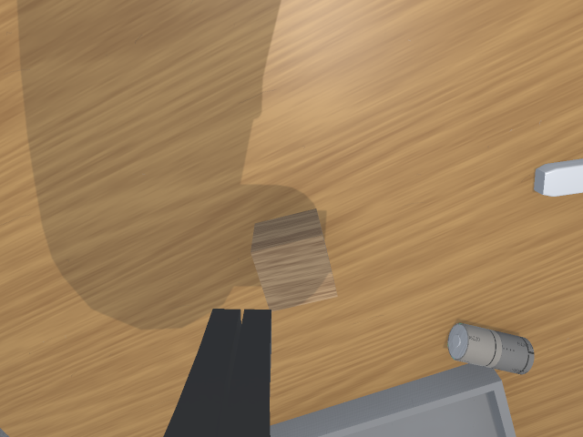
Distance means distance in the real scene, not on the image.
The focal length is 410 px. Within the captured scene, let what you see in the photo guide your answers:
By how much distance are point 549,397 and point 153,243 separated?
32.7 cm

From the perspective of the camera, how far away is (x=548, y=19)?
0.734 feet

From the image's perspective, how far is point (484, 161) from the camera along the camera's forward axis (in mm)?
253

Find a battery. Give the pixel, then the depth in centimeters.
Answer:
[490, 349], 27.8 centimeters

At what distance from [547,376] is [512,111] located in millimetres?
213

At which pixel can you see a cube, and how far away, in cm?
(292,260), 23.0 cm

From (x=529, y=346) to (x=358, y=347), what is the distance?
0.117 meters

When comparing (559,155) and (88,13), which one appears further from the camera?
(559,155)

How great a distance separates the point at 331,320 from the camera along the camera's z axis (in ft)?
0.966

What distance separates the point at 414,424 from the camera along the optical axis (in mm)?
332

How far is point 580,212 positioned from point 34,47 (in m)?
0.342

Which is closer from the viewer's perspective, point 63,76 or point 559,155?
point 63,76

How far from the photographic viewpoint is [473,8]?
22.1 cm

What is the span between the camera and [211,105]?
0.774 feet

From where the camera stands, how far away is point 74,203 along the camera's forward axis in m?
0.256

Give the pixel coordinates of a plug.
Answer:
(559, 178)

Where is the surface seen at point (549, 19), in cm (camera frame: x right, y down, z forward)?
(14.0, -10.8, 22.4)

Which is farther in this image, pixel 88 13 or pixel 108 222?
pixel 108 222

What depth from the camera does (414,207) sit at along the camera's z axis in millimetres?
263

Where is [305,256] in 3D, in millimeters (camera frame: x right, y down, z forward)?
(8, 21, 229)
